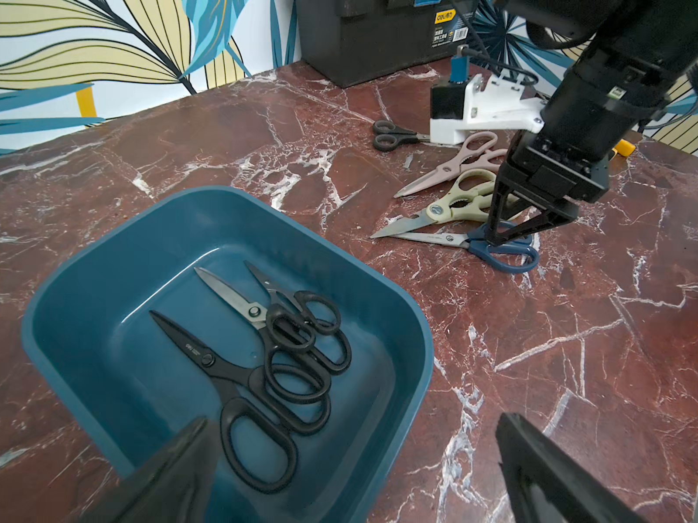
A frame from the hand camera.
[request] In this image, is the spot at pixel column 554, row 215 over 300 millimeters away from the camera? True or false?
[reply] false
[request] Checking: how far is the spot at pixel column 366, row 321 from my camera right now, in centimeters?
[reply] 24.7 centimeters
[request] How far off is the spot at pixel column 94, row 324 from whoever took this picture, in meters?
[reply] 0.231 meters
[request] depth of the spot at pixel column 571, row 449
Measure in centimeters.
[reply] 20.9 centimeters
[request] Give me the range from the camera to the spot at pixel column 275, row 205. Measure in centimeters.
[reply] 34.4 centimeters
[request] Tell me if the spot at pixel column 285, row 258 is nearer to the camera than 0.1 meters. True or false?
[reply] false
